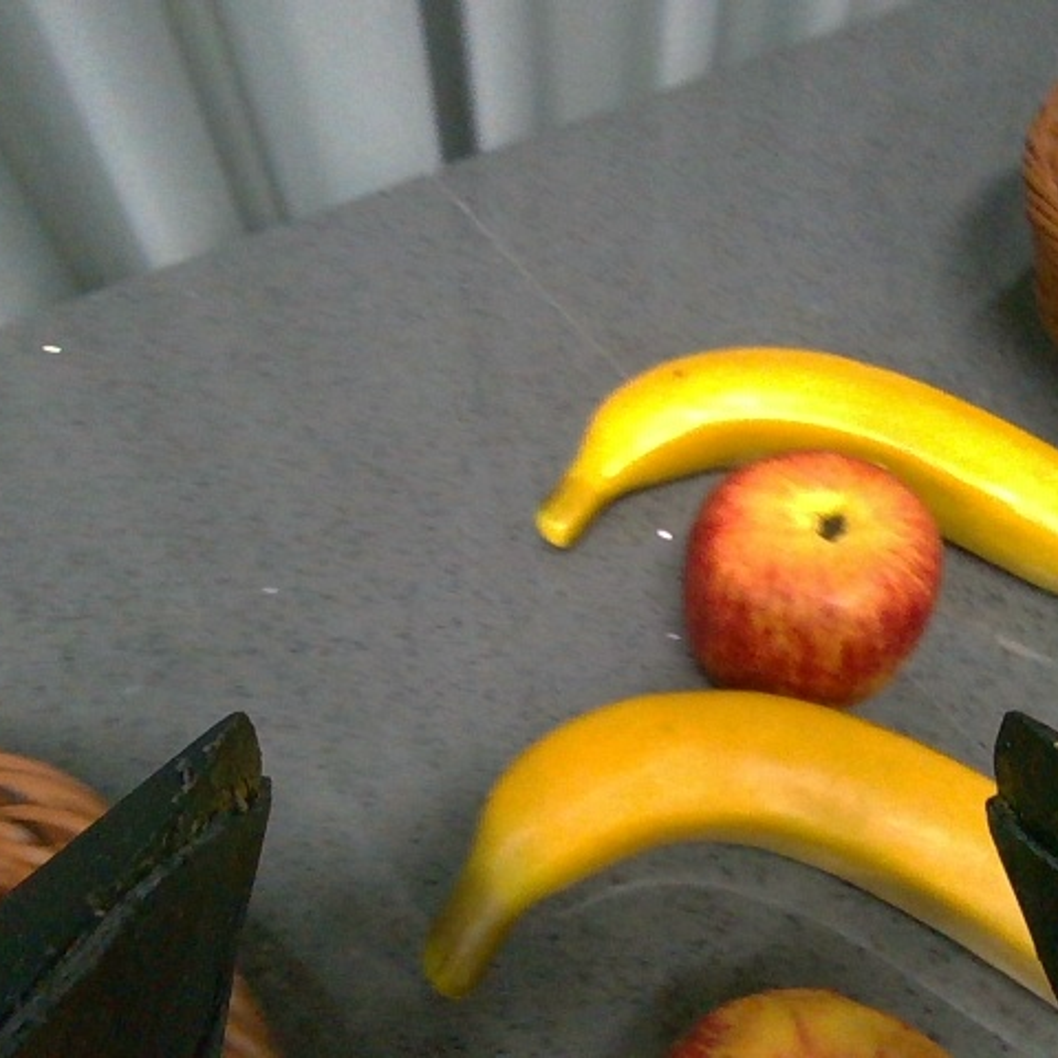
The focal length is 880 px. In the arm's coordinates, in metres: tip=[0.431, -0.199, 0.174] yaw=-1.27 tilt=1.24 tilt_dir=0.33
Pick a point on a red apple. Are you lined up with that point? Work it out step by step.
Red apple: at (812, 567)
Going straight down, the gripper lands at: (597, 1026)
Gap right in the image ≈ 0.057 m
Gap up in the image ≈ 0.089 m
Image right, in the arm's axes = (cos(yaw), sin(yaw)) = (cos(-1.27), sin(-1.27)) = (0.296, -0.955)
Image up, in the arm's axes = (-sin(yaw), cos(yaw)) = (0.955, 0.296)
Move = gap right × image right + gap up × image up = 0.057 × (0.296, -0.955) + 0.089 × (0.955, 0.296) = (0.102, -0.028) m
Goal = tip + move = (0.431, -0.199) + (0.102, -0.028) = (0.533, -0.227) m
Length of the move = √(0.102² + (-0.028)²) = 0.106 m
Lined up (within 0.02 m)? 0.106 ≥ 0.02, so no
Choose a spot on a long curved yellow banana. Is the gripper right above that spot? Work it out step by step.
Long curved yellow banana: at (1008, 497)
Going straight down, the gripper lands at: (597, 1026)
Gap right in the image ≈ 0.130 m
Gap up in the image ≈ 0.135 m
Image right, in the arm's axes = (cos(yaw), sin(yaw)) = (cos(-1.27), sin(-1.27)) = (0.296, -0.955)
Image up, in the arm's axes = (-sin(yaw), cos(yaw)) = (0.955, 0.296)
Move = gap right × image right + gap up × image up = 0.130 × (0.296, -0.955) + 0.135 × (0.955, 0.296) = (0.167, -0.084) m
Goal = tip + move = (0.431, -0.199) + (0.167, -0.084) = (0.598, -0.283) m
Length of the move = √(0.167² + (-0.084)²) = 0.187 m
Lined up (within 0.02 m)? 0.187 ≥ 0.02, so no
